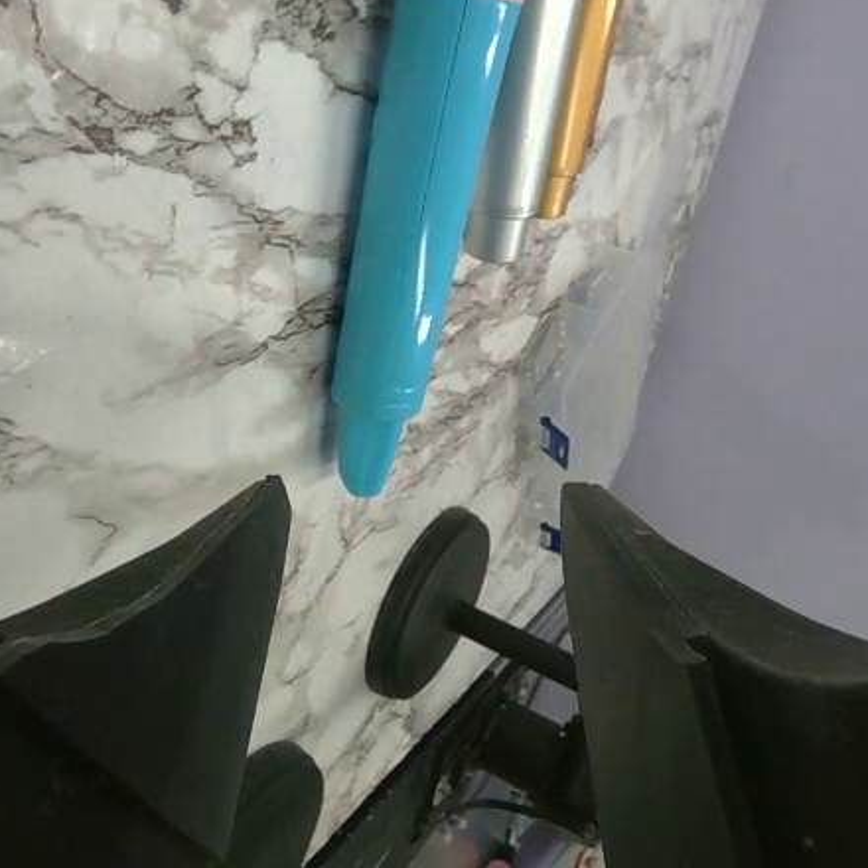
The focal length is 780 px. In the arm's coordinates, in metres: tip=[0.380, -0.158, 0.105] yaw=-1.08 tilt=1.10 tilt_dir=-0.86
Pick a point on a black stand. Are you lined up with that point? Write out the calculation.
Black stand: pixel (429, 612)
Where the gripper would land if lowered straight down: (108, 377)
Error right in the picture ≈ 0.117 m
Error up in the picture ≈ -0.228 m
Picture right, in the arm's axes = (cos(yaw), sin(yaw)) = (cos(-1.08), sin(-1.08)) = (0.471, -0.882)
Picture up, in the arm's axes = (-sin(yaw), cos(yaw)) = (0.882, 0.471)
Move = error right × picture right + error up × picture up = 0.117 × (0.471, -0.882) + (-0.228) × (0.882, 0.471) = (-0.146, -0.211) m
New position = tip + move = (0.380, -0.158) + (-0.146, -0.211) = (0.234, -0.369) m
Length of the move = √((-0.146)² + (-0.211)²) = 0.257 m
Lined up (within 0.02 m)? 0.257 ≥ 0.02, so no
